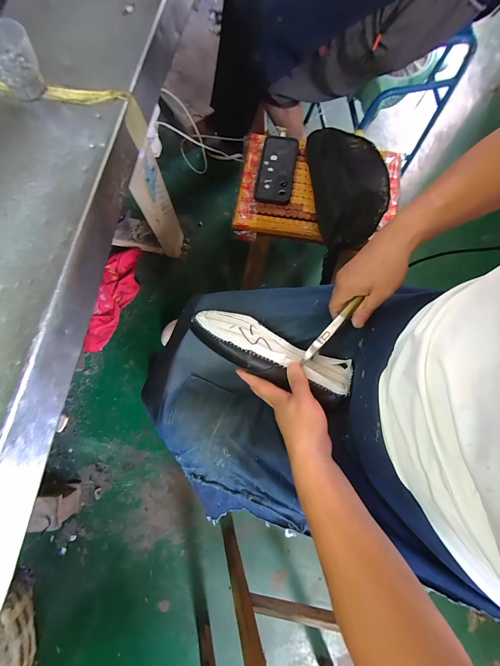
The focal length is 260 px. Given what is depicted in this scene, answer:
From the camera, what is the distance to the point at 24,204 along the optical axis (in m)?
0.293

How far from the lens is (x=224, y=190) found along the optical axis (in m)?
1.120

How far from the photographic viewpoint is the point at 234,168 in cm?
107.1

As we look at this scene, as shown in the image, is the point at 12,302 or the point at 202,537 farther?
the point at 202,537

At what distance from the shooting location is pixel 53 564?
805mm

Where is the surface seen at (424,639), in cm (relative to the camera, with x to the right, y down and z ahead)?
(13.3, 23.8, 20.8)

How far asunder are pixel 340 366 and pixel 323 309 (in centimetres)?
9.3

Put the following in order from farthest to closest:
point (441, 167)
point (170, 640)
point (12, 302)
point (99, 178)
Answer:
point (441, 167) > point (170, 640) > point (99, 178) > point (12, 302)

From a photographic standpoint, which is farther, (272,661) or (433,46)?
(272,661)

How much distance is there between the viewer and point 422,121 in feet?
3.947

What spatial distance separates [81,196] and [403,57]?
829 mm

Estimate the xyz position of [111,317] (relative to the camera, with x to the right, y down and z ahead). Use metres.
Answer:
(-0.537, -0.056, 0.967)

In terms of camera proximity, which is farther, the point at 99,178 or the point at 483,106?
the point at 483,106

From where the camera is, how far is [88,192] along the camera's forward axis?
11.71 inches

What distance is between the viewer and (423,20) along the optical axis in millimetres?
595

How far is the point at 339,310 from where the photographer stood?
1.270 feet

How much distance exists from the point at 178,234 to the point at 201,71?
72.2 centimetres

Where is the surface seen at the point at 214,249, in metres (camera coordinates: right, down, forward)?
(-0.158, -0.354, 1.099)

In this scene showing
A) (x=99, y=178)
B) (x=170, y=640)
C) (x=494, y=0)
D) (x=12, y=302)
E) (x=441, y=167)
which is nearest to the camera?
(x=12, y=302)

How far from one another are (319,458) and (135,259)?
3.092 ft

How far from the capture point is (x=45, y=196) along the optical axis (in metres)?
0.296

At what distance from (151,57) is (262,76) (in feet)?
1.077

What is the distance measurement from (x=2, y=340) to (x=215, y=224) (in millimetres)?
976
